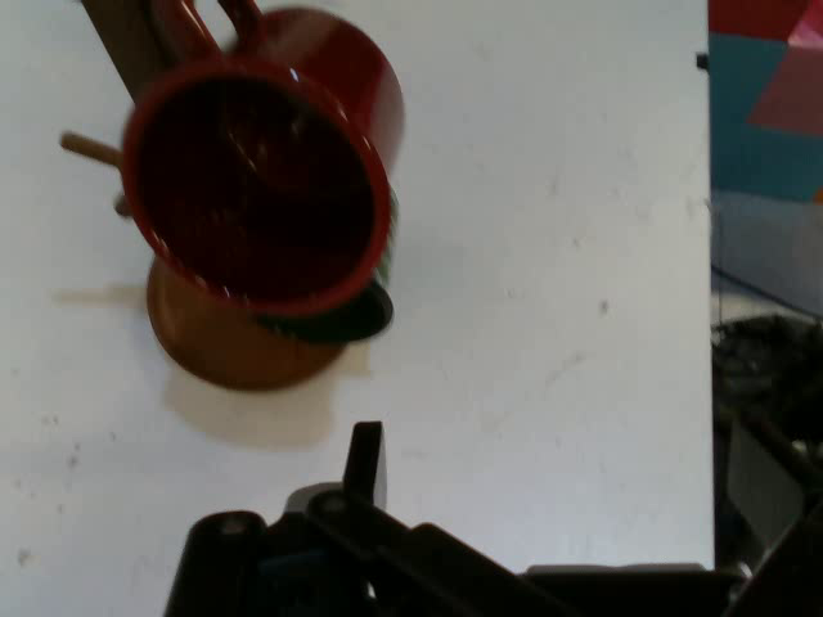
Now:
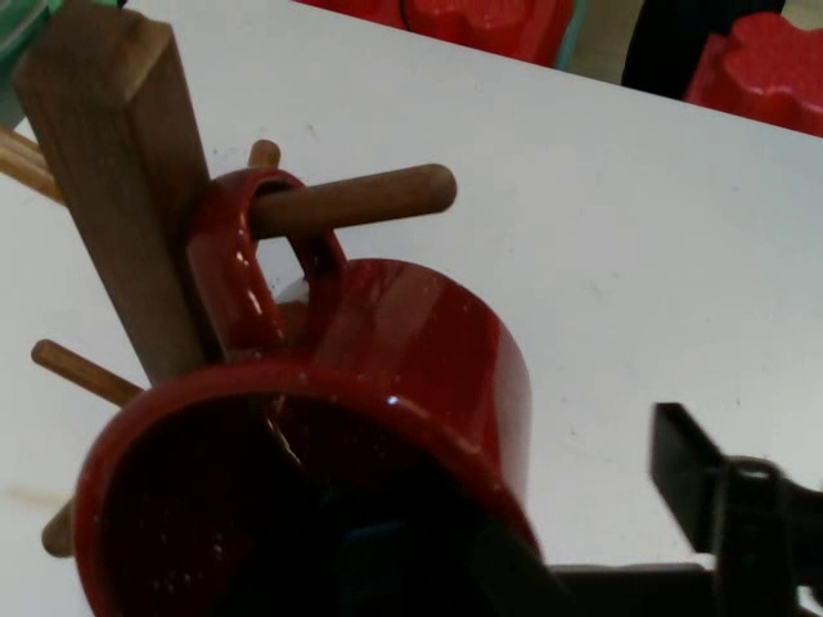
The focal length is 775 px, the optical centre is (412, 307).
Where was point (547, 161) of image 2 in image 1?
out of view
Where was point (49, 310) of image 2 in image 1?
[44, 157]
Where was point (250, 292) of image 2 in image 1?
[199, 25]
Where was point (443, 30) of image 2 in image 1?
out of view
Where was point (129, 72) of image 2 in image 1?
out of view
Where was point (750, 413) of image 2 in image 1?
[615, 124]
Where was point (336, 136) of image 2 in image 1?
out of view
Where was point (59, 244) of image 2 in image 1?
[36, 104]
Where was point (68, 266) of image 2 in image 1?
[49, 120]
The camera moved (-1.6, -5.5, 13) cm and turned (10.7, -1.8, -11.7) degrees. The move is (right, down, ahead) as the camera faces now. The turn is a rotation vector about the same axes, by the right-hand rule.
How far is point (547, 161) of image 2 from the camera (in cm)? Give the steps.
Same point in image 1: out of view, so can't triangulate
Depth ≈ 57.4 cm
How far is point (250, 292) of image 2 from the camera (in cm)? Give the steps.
Same point in image 1: (199, 25)
Lens distortion: small
With the camera's turn undone = (199, 25) rotated by (-10.7, 1.8, 11.7) degrees = (279, 149)
Shift in y = 149 - 292 = -143 px
Pixels from centre = 149 - 307 = -158 px
Depth = (focal length · move down - pixels from centre · move ahead) / shift = (775 · (-5.5) - (-158) · 13) / (-143) = (-4262.5 - (-2054)) / (-143) = -2208.5 / (-143) = 15.4 cm
